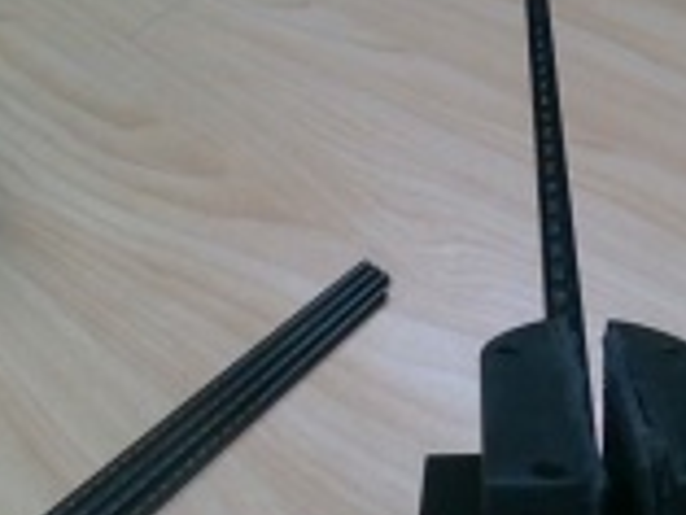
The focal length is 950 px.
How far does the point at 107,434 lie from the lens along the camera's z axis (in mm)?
307

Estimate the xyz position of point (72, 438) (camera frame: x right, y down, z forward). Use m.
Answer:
(-0.082, 0.057, 0.309)

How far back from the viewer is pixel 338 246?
1.134ft

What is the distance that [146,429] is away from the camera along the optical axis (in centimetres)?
30.6

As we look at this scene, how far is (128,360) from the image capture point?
32.8cm

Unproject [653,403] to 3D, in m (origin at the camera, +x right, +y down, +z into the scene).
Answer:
(0.028, 0.013, 0.083)

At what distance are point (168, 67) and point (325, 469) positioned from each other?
9.10 inches

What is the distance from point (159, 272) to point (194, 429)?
75mm

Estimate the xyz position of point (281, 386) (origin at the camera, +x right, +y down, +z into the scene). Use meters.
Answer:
(-0.018, 0.041, 0.305)

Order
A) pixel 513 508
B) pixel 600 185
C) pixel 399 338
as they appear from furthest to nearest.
pixel 600 185 > pixel 399 338 > pixel 513 508

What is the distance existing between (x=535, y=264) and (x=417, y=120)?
0.094m

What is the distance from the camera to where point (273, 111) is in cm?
41.0

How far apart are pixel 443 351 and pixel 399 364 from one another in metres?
0.015

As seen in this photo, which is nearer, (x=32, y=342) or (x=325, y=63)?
(x=32, y=342)

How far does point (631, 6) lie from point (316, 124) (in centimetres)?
14.9

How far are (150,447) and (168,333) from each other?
1.88 inches

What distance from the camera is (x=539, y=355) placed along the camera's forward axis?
0.306 ft

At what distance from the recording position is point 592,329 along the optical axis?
296 mm

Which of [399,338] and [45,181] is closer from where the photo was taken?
[399,338]

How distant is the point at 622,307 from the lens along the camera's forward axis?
0.983 feet

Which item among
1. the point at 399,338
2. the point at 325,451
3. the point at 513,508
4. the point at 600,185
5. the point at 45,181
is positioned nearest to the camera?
the point at 513,508

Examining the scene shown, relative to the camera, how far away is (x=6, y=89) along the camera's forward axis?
459 mm
